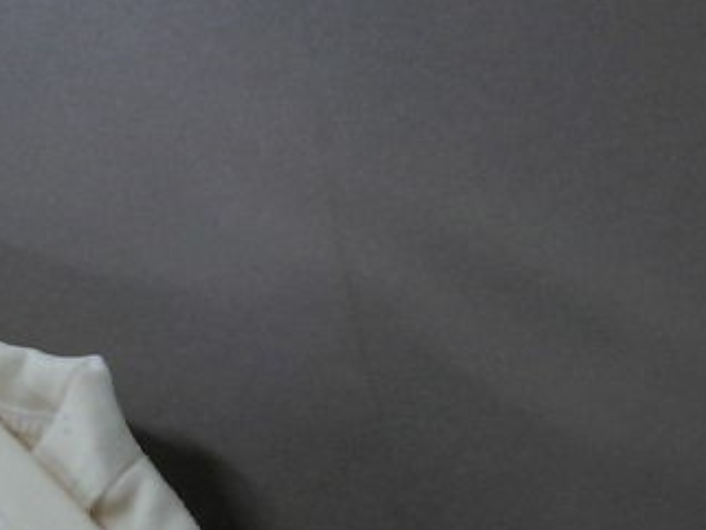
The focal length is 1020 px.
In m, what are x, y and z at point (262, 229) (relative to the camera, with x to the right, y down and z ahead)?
(-0.019, -0.007, 0.213)

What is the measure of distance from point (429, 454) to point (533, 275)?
0.132ft

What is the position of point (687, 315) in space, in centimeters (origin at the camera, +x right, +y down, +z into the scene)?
(6.2, 1.0, 19.7)

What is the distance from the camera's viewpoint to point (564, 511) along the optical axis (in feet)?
0.65

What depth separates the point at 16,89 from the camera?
0.744 feet

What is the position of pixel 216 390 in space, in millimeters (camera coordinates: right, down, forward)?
(-29, 26, 211)

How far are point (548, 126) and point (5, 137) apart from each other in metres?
0.12

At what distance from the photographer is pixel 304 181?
213 millimetres

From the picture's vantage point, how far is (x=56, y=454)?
196 mm

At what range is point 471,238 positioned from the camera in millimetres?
206

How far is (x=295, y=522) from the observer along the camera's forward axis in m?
0.20

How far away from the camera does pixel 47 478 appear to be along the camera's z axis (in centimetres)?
18.9

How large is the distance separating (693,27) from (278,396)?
0.350 ft

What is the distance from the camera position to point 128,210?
8.62 inches

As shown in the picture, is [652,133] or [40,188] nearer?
[652,133]

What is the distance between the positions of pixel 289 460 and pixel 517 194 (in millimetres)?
70

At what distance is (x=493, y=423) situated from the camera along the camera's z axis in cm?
20.1

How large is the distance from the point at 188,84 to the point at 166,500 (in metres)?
0.09

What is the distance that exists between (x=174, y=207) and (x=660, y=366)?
4.04 inches
